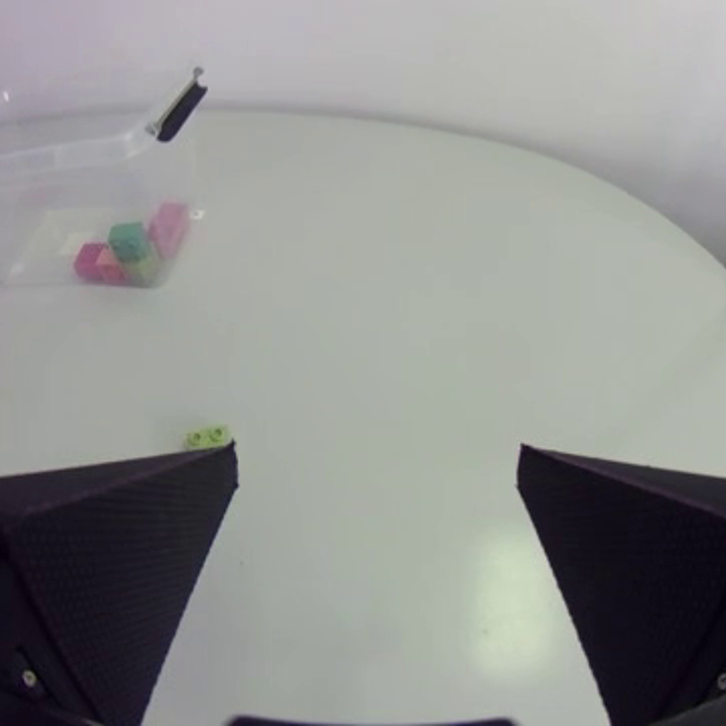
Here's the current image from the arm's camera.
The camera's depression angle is 57 deg.
